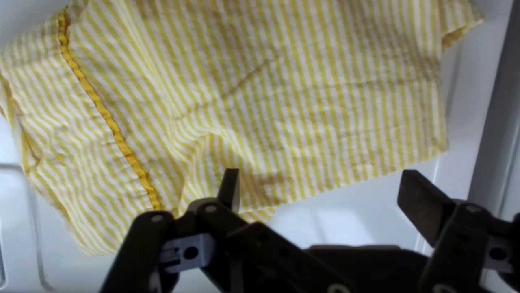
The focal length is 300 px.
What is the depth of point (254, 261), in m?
0.085
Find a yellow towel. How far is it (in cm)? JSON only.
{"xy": [308, 90], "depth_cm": 23.7}
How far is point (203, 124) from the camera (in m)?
0.233
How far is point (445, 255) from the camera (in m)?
0.083
